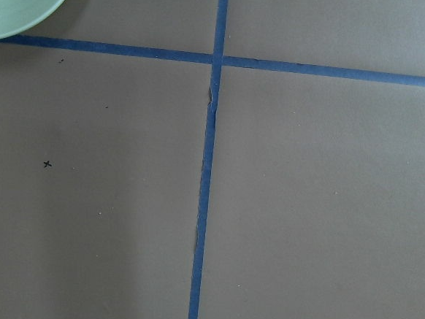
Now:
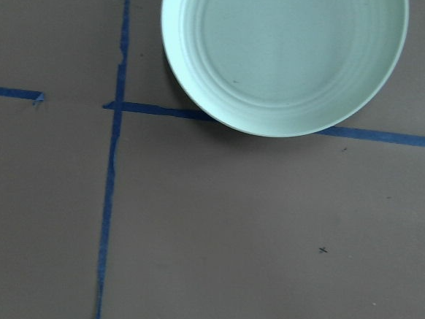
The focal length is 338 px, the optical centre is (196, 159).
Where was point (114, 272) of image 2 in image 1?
out of view
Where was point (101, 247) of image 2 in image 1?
out of view
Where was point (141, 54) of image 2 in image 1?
out of view
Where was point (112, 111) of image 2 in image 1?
out of view
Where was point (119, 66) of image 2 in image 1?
out of view
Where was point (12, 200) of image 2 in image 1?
out of view
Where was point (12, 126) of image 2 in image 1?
out of view
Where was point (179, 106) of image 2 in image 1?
out of view
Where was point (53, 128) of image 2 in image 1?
out of view
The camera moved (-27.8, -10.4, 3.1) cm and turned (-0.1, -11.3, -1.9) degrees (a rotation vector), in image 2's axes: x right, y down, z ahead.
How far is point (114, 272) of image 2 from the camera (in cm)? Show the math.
In image 1: out of view, so can't triangulate
Depth by eye ≈ 38.7 cm
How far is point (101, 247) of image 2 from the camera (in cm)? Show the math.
In image 1: out of view, so can't triangulate
Depth by eye ≈ 38.6 cm
